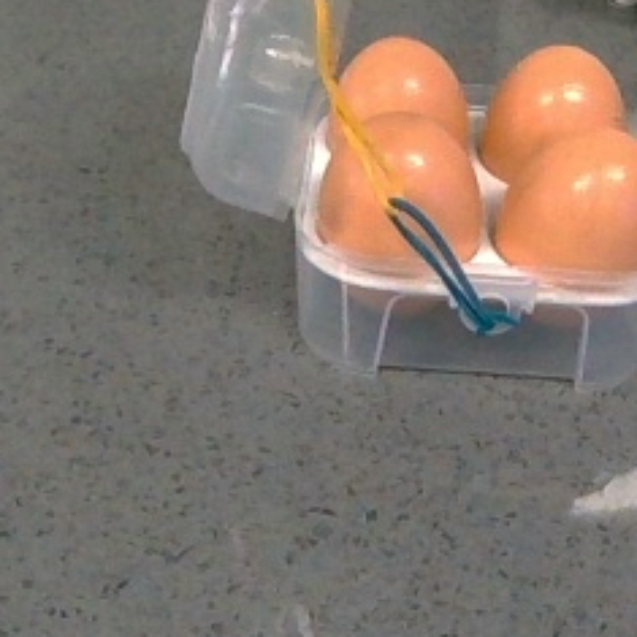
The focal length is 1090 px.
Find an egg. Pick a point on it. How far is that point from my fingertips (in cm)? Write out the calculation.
Where the fingertips would meet: at (430, 453), depth ≈ 10.2 cm
Egg: at (562, 93), depth ≈ 29.8 cm
Ahead = object depth - fingertip depth = 29.8 - 10.2 = 19.6 cm
Right of the fingertips ≈ 5.4 cm
Down from the fingertips ≈ -5.8 cm
Total distance = √(ahead² + right² + down²) = √(19.6² + 5.4² + (-5.8)²) = 21.1 cm
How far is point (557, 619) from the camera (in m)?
0.215
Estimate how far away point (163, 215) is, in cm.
34.0
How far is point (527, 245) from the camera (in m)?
0.265
